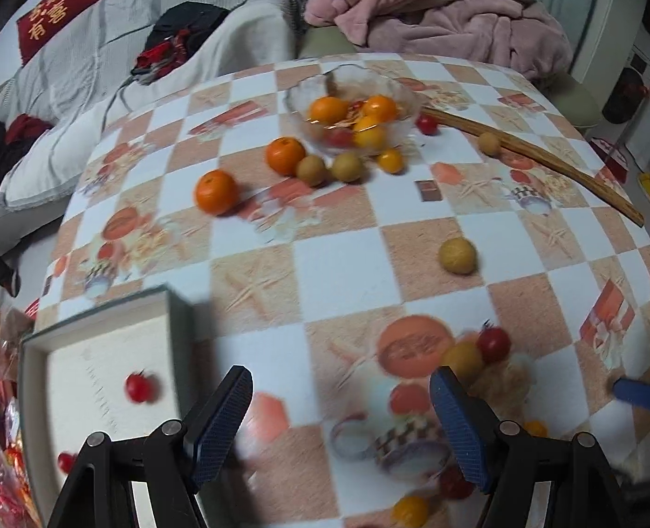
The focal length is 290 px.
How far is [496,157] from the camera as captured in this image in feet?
0.828

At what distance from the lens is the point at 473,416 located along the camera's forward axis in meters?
0.072

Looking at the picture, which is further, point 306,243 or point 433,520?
point 306,243

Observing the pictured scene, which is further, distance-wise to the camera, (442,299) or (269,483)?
(442,299)

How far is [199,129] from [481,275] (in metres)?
0.347

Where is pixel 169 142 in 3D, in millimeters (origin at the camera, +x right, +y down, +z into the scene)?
(-198, -158, 305)

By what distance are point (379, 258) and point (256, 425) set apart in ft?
0.454

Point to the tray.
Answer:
(35,348)

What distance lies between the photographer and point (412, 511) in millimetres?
104

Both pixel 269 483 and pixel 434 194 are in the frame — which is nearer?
pixel 269 483

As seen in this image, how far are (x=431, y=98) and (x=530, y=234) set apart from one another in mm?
222

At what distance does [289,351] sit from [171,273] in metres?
0.118

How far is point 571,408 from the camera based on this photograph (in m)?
0.131

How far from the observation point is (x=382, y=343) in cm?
17.1

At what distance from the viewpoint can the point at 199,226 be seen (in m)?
0.230

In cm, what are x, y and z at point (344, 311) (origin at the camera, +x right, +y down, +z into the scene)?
(1.3, 3.1, 18.3)

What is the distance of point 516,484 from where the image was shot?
0.041 m

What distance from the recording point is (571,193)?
22.8cm
